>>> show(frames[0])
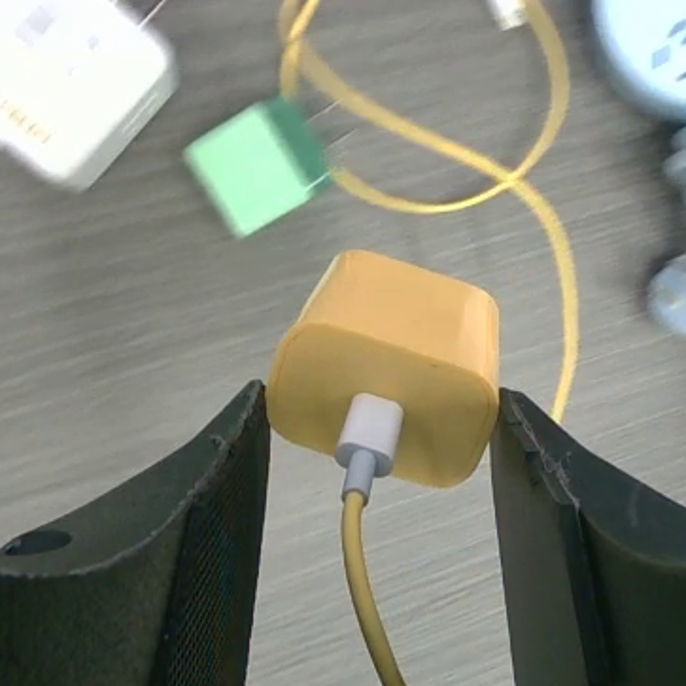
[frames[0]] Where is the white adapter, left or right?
Left
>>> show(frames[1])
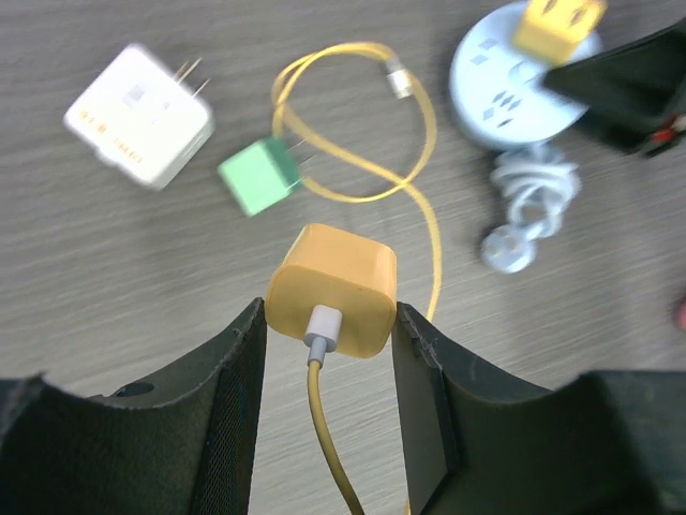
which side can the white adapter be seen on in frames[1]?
Left
